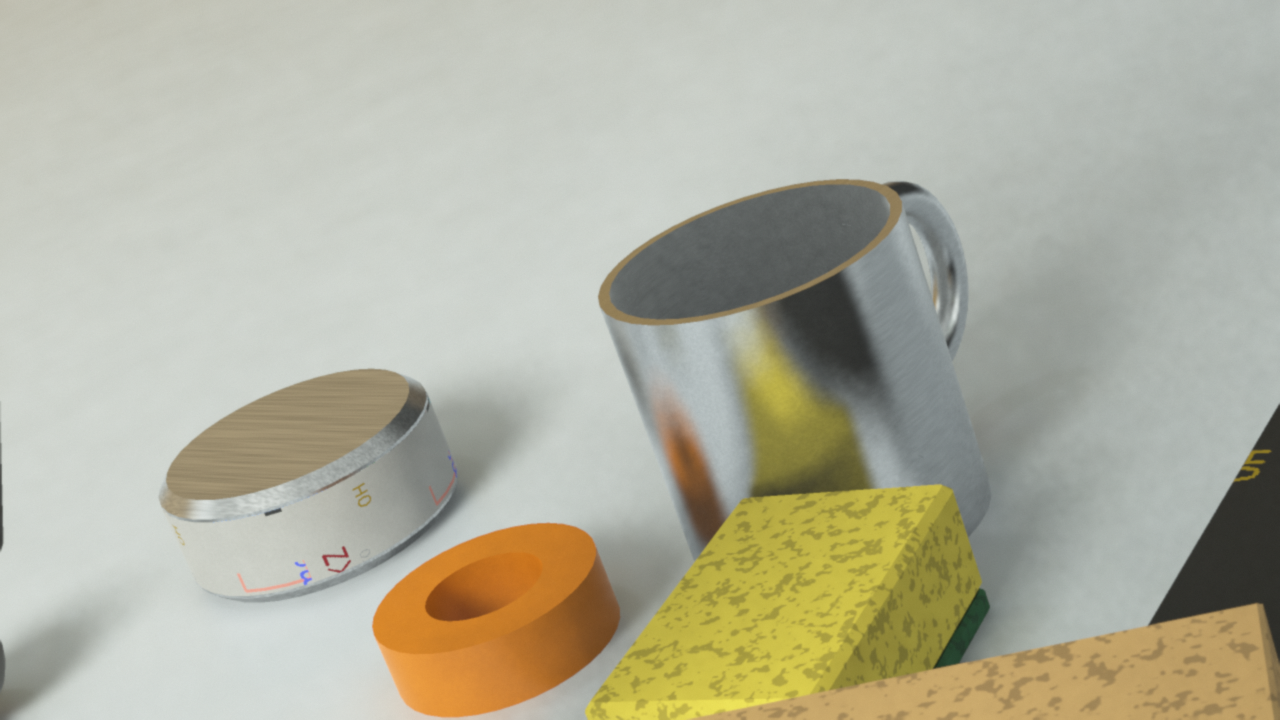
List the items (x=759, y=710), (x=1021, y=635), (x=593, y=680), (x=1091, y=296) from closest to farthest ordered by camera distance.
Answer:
1. (x=759, y=710)
2. (x=1021, y=635)
3. (x=593, y=680)
4. (x=1091, y=296)

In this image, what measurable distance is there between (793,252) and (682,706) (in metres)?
0.17

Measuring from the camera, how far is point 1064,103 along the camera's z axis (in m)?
0.86

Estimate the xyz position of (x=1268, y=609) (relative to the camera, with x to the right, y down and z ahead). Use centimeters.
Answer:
(11.8, 4.7, 45.3)

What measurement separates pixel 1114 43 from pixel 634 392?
0.37 m

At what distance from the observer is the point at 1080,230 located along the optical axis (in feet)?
2.46

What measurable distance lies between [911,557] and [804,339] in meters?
0.06

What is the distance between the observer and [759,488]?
22.80 inches

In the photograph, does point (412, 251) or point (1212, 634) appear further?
point (412, 251)

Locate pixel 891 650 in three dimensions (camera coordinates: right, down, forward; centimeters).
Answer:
(5.4, 6.2, 51.6)

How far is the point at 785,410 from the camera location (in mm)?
569

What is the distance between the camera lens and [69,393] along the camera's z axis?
936mm

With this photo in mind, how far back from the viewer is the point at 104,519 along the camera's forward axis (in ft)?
2.63

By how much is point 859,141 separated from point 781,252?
0.27 metres

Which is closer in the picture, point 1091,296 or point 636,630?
point 636,630

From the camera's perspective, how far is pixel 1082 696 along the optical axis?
1.184 ft

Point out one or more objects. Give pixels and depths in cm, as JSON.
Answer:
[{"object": "mug", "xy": [802, 353], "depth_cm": 56.4}]

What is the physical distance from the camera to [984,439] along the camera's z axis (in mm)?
643
